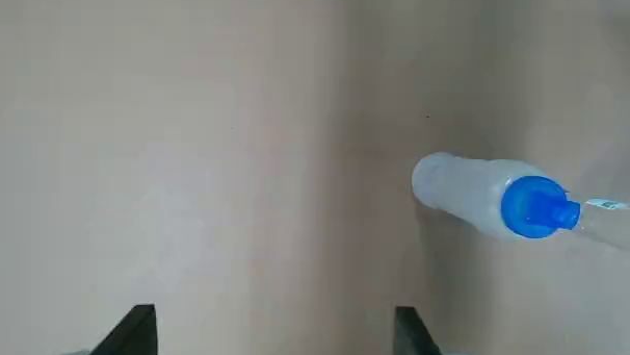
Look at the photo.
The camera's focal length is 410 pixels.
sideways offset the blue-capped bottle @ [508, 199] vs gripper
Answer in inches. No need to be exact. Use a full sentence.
The TCP must translate sideways to align with the blue-capped bottle @ [508, 199], by 8 in to the right.

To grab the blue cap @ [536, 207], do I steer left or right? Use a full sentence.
The side of the gripper that the blue cap @ [536, 207] is on is the right.

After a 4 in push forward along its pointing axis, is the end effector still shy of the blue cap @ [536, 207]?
Yes.

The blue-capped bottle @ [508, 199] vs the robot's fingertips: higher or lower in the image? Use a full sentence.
In the image, the blue-capped bottle @ [508, 199] appears higher than the robot's fingertips.

